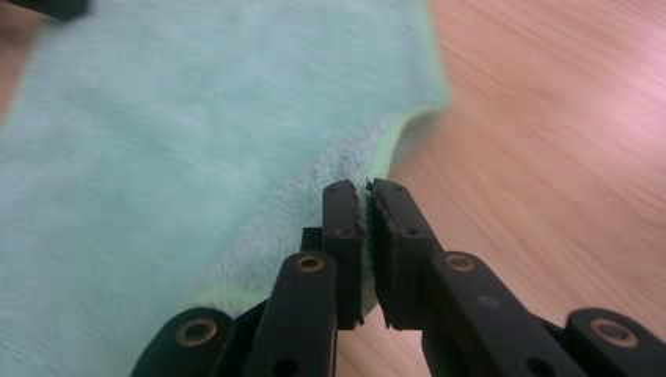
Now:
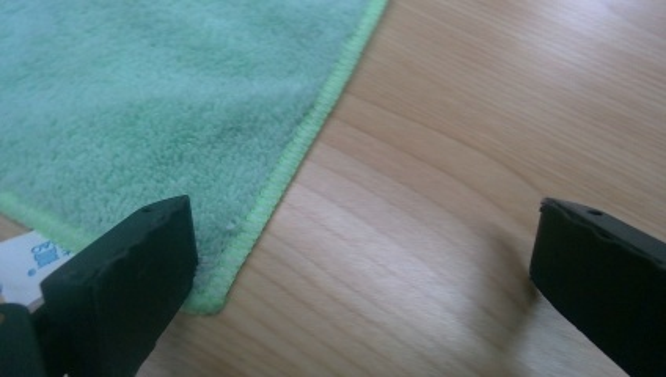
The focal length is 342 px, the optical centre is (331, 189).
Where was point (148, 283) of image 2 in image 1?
on the gripper
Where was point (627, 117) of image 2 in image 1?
out of view
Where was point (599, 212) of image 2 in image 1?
on the gripper
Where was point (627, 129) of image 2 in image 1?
out of view
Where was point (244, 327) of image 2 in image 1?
out of view
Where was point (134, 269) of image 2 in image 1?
on the gripper
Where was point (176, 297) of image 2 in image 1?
on the gripper
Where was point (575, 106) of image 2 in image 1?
out of view
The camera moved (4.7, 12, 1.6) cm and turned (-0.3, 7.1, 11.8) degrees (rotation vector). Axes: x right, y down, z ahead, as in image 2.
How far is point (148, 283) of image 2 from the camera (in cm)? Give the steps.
Same point in image 1: it moves with the camera, so can't triangulate
Depth by eye ≈ 6.6 cm
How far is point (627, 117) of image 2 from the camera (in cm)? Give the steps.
Same point in image 1: out of view, so can't triangulate
Depth by eye ≈ 12.1 cm
